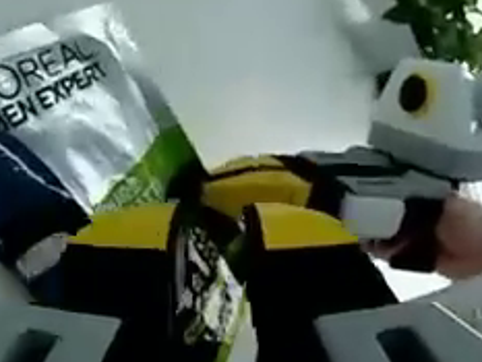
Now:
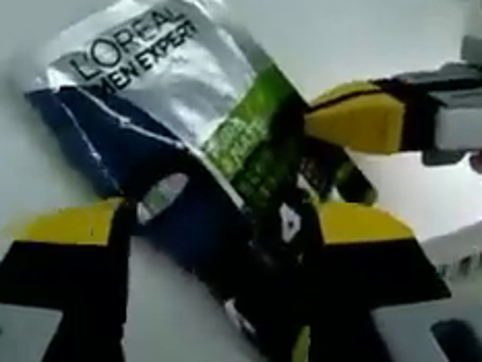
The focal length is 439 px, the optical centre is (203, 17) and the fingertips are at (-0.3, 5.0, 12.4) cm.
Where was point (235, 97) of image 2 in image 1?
[134, 155]
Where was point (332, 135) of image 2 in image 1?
[229, 208]
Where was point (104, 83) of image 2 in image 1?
out of view
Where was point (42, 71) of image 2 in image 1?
out of view
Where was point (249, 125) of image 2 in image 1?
[146, 187]
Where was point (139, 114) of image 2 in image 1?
[31, 159]
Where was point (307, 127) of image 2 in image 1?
[204, 197]
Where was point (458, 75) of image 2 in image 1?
[364, 161]
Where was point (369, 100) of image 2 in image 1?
[272, 176]
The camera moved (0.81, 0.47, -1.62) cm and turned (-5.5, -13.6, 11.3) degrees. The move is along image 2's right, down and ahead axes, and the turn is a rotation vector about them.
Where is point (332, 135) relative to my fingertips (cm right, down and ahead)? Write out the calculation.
Same point in image 1: (229, 208)
Lens distortion: too large to triangulate
Estimated depth ≈ 19.4 cm
Right of the camera ≈ 6.0 cm
Down from the camera ≈ 5.5 cm
Offset = (right, down, depth) − fingertips = (6.0, 5.5, 19.4) − (-0.3, 5.0, 12.4) = (6.3, 0.5, 7.0) cm
Is that point where the fingertips would close? no
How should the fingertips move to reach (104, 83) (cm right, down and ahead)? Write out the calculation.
Same point in image 1: out of view, so can't triangulate
Estimated depth ≈ 15.2 cm
Right of the camera = (x − centre x) × depth ÷ focal length = (104 − 203) × 15.2 ÷ 439 = -3.4 cm
Down from the camera = (y − centre y) × depth ÷ focal length = (83 − 17) × 15.2 ÷ 439 = 2.3 cm
Offset = (right, down, depth) − fingertips = (-3.4, 2.3, 15.2) − (-0.3, 5.0, 12.4) = (-3.1, -2.7, 2.8) cm
Is that point where the fingertips would close? no
